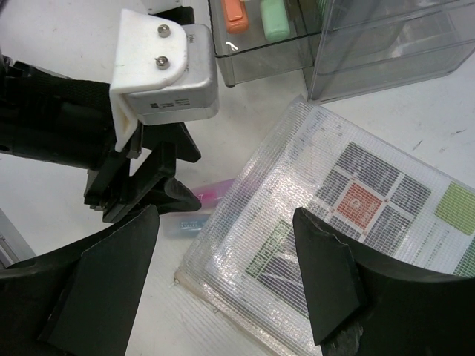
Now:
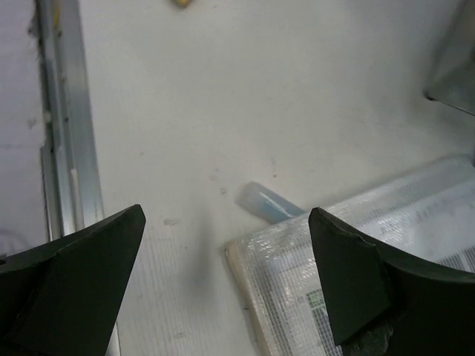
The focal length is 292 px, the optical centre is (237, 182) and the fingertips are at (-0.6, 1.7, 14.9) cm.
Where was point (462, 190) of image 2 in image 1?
[309, 123]
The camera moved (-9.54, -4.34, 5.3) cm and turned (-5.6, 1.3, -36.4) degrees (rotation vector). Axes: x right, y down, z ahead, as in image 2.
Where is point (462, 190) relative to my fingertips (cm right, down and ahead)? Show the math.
In image 1: (309, 123)
Lens distortion: small
Corrected for the turn = (309, 123) rotated by (5.6, -1.3, 36.4) degrees = (333, 148)
Disparity in x = 333 − 462 = -129 px
Pixels from centre = 333 − 237 = 96 px
Depth = (focal length × move right − pixels from centre × move ahead) ÷ disparity = (292 × (-9.54) − 96 × 5.3) ÷ (-129) = (-2785.68 − 508.8) ÷ (-129) = -3294.48 ÷ (-129) = 25.5 cm
Right of the camera ≈ 19.9 cm
Down from the camera ≈ 0.8 cm
From the fingertips = (right, down, depth) − fingertips = (19.9, 0.8, 25.5) − (-0.6, 1.7, 14.9) = (20.5, -0.9, 10.6) cm
Would the fingertips close on that exact spot? no
